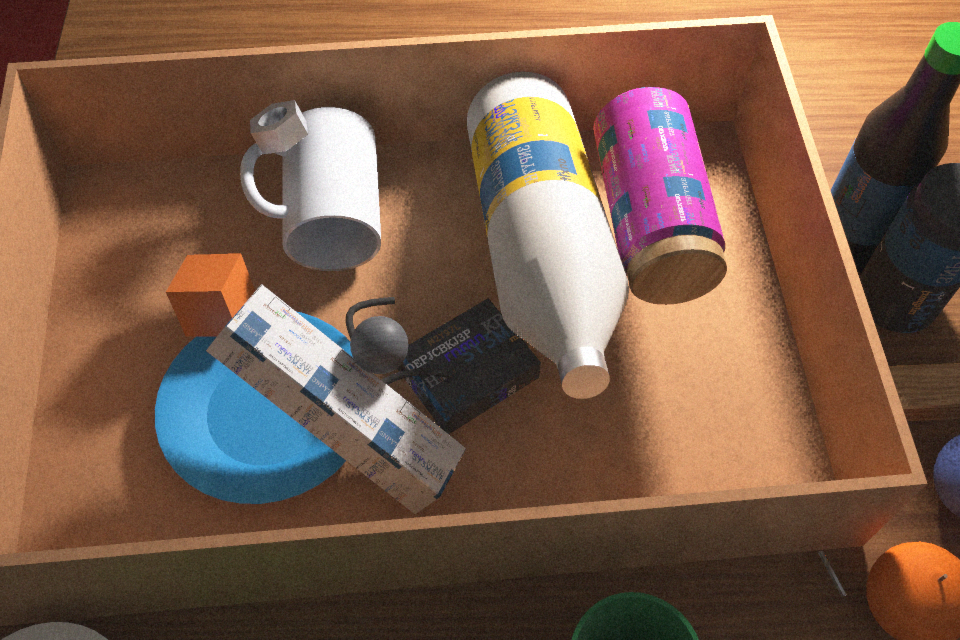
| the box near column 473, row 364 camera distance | 773 millimeters |
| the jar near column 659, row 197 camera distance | 702 millimeters |
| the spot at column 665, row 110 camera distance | 742 millimeters |
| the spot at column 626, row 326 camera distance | 821 millimeters |
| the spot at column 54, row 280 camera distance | 838 millimeters |
